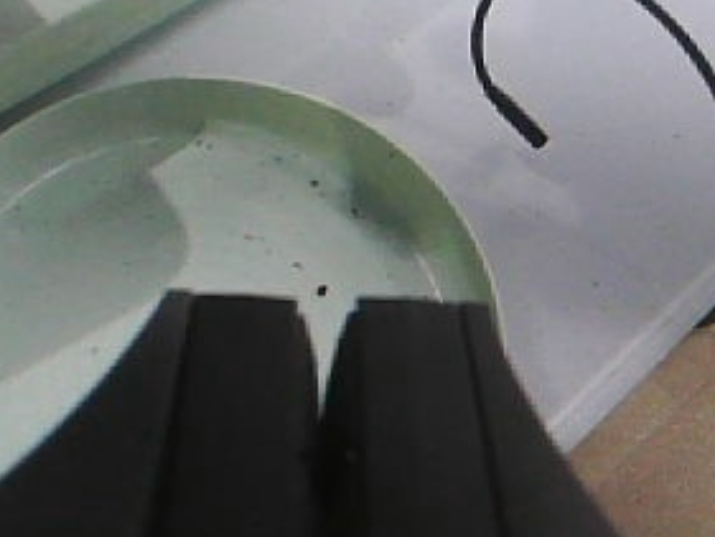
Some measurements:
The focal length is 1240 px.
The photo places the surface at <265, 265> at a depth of 408 mm.
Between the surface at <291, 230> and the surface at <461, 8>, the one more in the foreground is the surface at <291, 230>.
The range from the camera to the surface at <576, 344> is 415 mm.
